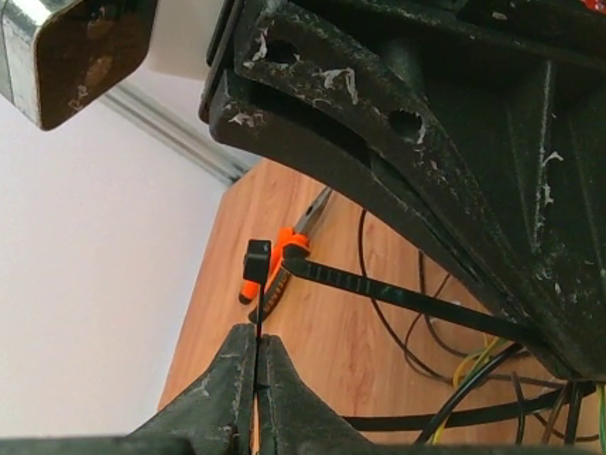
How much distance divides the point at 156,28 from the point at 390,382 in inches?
10.78

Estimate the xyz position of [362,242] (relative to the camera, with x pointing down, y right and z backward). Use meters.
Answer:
(0.013, 0.049, -0.472)

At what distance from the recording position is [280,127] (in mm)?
147

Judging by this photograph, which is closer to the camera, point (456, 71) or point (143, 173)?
point (456, 71)

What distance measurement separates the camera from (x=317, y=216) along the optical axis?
53.9 cm

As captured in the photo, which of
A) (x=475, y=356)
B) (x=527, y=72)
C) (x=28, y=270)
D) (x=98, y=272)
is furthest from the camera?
(x=98, y=272)

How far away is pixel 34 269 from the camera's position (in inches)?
24.52

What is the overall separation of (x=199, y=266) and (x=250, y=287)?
244 millimetres

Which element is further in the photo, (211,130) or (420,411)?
(420,411)

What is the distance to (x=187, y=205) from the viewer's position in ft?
2.70

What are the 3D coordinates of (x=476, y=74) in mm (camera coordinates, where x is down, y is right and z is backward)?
(-39, 44, -147)

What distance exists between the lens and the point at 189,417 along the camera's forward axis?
0.275 ft

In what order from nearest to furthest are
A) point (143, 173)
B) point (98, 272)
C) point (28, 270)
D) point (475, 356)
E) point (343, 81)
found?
point (343, 81), point (475, 356), point (28, 270), point (98, 272), point (143, 173)

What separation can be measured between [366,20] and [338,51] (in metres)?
0.01

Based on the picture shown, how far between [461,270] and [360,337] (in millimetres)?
268

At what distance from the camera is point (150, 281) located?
721mm

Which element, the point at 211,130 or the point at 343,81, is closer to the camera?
the point at 343,81

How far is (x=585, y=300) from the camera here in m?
0.14

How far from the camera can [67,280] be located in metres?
0.64

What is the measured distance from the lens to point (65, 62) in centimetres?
12.8

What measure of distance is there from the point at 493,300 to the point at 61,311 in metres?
0.59

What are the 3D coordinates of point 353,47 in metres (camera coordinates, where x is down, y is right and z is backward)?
(-0.039, 0.011, -0.123)

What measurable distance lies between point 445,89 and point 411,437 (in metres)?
0.24
